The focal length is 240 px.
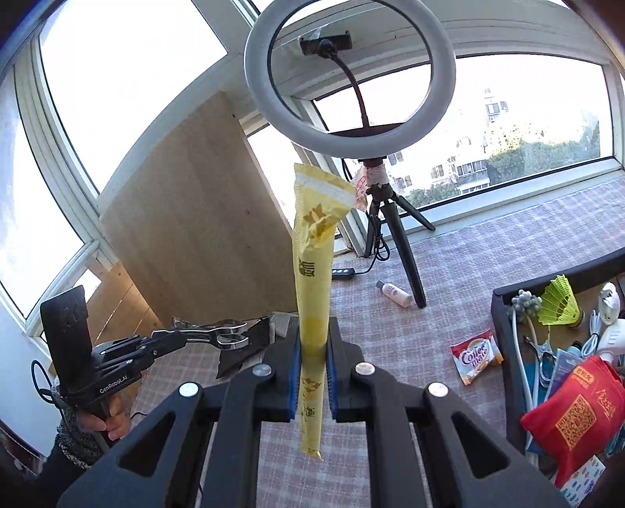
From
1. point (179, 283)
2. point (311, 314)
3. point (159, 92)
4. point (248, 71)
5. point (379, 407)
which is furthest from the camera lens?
point (179, 283)

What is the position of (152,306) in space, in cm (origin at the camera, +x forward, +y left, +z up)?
(57.5, 46.0, -13.1)

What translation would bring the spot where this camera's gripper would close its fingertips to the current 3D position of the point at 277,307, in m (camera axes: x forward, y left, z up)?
(0.320, 0.067, -0.052)

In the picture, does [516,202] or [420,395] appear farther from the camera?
[516,202]

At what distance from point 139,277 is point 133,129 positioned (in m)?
0.38

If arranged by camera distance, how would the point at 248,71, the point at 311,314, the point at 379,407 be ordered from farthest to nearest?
the point at 248,71, the point at 311,314, the point at 379,407

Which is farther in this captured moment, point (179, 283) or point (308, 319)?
point (179, 283)

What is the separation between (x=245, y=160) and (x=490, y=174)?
1.729 feet

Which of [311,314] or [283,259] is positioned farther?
[283,259]

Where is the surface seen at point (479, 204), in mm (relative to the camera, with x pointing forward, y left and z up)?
(392, -336, 113)

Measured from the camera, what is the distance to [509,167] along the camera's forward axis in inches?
15.86

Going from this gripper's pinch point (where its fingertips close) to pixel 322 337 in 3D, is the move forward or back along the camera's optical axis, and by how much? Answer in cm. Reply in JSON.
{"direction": "back", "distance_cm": 3.1}

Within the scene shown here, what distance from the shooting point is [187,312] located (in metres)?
0.54

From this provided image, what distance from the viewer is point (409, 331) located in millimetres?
302

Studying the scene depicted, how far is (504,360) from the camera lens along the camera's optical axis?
0.610 ft

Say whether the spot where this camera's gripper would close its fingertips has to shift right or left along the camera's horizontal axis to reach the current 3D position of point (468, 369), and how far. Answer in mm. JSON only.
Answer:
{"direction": "right", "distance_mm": 179}

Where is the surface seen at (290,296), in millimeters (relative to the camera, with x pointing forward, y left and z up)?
(427, 40, -62)

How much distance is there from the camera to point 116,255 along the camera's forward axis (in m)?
0.52

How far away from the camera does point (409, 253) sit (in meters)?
0.31

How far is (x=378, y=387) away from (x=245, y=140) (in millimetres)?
366

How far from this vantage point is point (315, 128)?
10.84 inches

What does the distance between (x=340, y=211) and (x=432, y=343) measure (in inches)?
10.63

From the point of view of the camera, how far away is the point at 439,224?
0.42 m

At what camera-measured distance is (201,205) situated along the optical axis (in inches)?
15.14

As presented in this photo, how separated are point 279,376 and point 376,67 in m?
0.39

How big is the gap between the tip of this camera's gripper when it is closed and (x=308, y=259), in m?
0.06

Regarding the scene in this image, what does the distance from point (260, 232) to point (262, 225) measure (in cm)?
1.4
